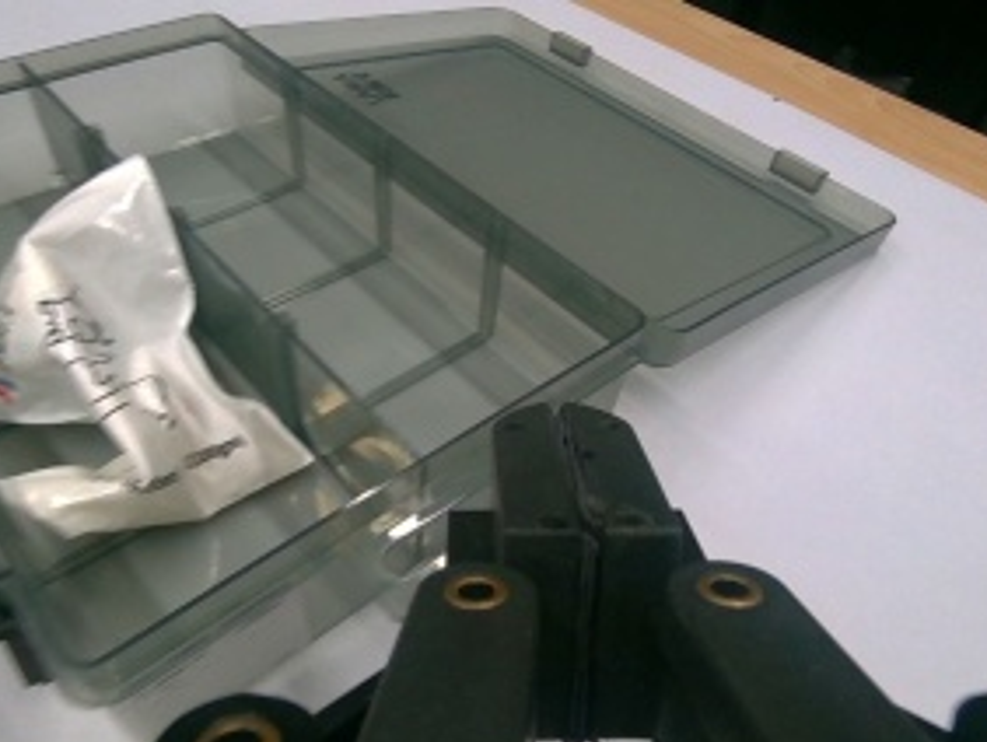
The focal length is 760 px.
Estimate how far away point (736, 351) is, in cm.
22.3
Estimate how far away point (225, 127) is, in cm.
27.9
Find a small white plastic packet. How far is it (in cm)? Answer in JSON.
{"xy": [78, 358], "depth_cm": 15.3}
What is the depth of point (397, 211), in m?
0.225
